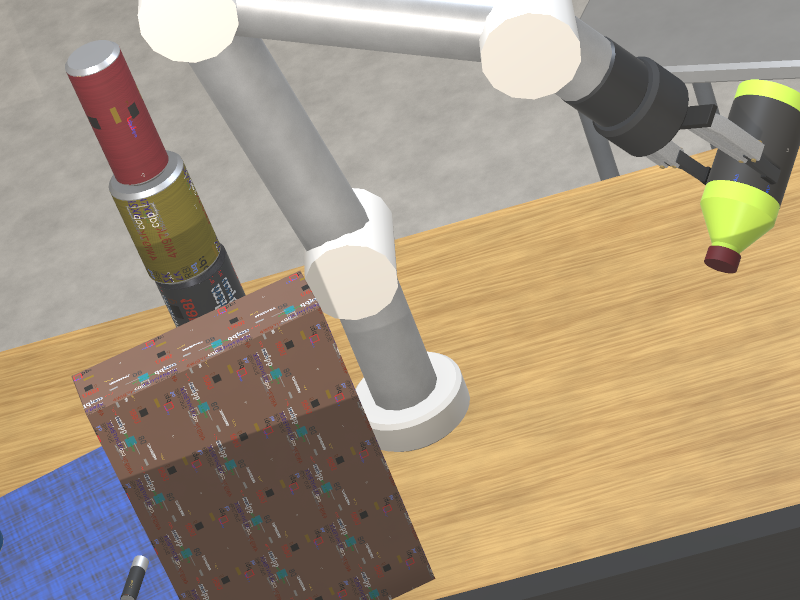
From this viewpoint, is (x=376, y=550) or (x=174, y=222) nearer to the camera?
(x=376, y=550)

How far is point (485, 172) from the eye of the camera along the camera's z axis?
4.351 metres

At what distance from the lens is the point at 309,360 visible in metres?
2.162

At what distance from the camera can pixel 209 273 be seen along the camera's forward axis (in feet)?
8.304

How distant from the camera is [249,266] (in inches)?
171.30

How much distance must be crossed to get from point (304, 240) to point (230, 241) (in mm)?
2082

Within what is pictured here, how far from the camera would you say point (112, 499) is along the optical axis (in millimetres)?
2546

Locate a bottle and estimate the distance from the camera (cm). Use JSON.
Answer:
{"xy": [742, 187], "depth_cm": 232.6}

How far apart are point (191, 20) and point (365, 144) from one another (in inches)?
92.17

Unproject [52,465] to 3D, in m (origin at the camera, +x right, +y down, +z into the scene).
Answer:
(-0.340, 0.162, 2.617)

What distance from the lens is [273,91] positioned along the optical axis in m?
2.260

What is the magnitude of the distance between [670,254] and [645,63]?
34.8 cm

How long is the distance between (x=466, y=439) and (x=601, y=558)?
0.820m

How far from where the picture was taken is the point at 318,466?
2219 mm

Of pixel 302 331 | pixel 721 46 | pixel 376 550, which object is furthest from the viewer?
pixel 721 46

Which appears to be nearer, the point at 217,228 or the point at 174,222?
the point at 174,222

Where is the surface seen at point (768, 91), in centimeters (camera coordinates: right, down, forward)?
(32.4, -18.3, 235.2)

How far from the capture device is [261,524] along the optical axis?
223.2 centimetres
